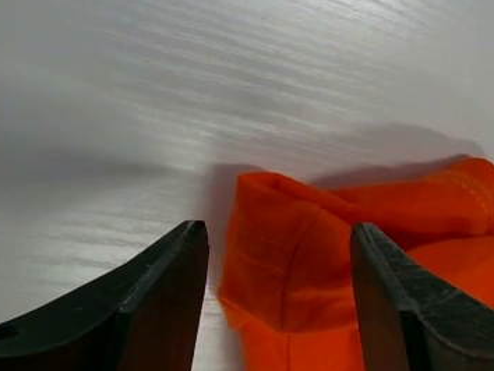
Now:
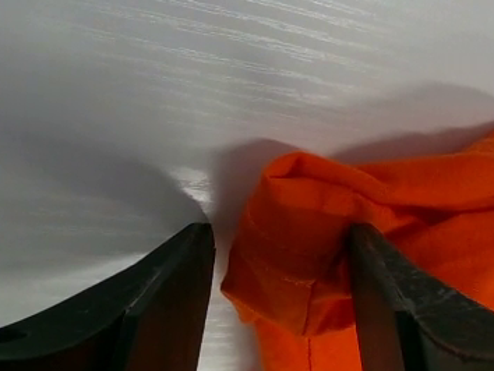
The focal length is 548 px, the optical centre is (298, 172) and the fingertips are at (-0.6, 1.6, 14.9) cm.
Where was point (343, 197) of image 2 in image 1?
[317, 212]
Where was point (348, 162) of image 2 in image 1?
[318, 186]
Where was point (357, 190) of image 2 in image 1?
[327, 208]
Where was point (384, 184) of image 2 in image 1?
[349, 205]
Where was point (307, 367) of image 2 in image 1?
out of view
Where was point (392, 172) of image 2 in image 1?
[356, 195]
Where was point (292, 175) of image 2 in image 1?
[272, 190]
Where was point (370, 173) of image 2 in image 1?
[337, 195]
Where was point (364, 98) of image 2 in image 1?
[332, 134]
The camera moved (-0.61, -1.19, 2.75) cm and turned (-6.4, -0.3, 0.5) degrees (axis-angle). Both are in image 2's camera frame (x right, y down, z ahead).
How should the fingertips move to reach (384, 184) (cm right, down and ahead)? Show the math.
Same point in image 1: (349, 205)
Lens distortion: small
Corrected for the turn = (349, 205) rotated by (6.4, 0.3, -0.5) degrees = (352, 143)
Shift in y = 143 - 184 = -41 px
Pixels from centre = 143 - 172 = -29 px
Depth = (focal length * move down - pixels from centre * move ahead) / shift = (548 * (-1.19) - (-29) * 2.75) / (-41) = (-652.12 - (-79.75)) / (-41) = -572.37 / (-41) = 14.0 cm
Right of the camera = (x - centre x) * depth / focal length = (384 - 298) * 14.0 / 548 = 2.2 cm
Down from the camera = (y - centre y) * depth / focal length = (184 - 172) * 14.0 / 548 = 0.3 cm
Offset = (right, down, depth) - fingertips = (2.2, 0.3, 14.0) - (-0.6, 1.6, 14.9) = (2.8, -1.3, -0.9) cm
Is that point where the fingertips would close? maybe
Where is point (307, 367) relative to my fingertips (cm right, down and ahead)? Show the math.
Same point in image 1: out of view, so can't triangulate
Estimated depth ~ 17.4 cm
Right of the camera = (x - centre x) * depth / focal length = (307 - 298) * 17.4 / 548 = 0.3 cm
Down from the camera = (y - centre y) * depth / focal length = (367 - 172) * 17.4 / 548 = 6.2 cm
Offset = (right, down, depth) - fingertips = (0.3, 6.2, 17.4) - (-0.6, 1.6, 14.9) = (0.9, 4.6, 2.5) cm
Is that point where the fingertips would close? no
